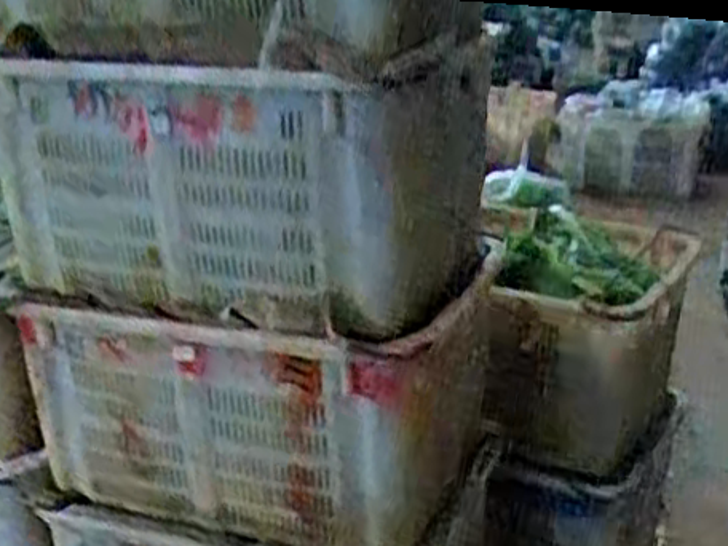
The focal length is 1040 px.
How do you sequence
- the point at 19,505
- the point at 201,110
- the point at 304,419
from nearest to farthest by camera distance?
the point at 201,110 → the point at 304,419 → the point at 19,505

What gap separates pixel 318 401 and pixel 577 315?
639 millimetres

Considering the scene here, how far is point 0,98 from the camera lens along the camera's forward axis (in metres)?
1.305

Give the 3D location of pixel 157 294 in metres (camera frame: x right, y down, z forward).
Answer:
(-0.267, 0.028, 1.348)

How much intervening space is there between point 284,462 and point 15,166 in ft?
1.705

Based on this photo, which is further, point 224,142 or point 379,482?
point 379,482

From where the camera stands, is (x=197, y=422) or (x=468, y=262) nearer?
(x=197, y=422)

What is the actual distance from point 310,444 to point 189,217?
325 millimetres

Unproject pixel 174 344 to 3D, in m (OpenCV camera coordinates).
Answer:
(-0.237, 0.089, 1.307)

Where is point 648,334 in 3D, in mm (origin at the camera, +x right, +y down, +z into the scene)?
(554, 120, 1997)

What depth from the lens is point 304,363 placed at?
1.267m

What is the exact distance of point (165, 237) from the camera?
1.280m

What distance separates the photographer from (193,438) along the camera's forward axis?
1379mm

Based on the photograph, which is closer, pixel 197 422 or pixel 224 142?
pixel 224 142

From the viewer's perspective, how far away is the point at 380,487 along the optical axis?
1373 mm

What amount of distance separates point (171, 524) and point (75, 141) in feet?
1.854

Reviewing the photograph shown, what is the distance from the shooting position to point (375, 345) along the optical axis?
1267 mm

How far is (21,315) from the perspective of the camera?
1.416 metres

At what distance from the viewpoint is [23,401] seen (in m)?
1.515

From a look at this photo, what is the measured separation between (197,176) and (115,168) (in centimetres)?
12.4

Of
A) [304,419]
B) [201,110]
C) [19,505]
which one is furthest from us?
[19,505]

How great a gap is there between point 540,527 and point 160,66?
3.342ft

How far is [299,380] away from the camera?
4.185 feet
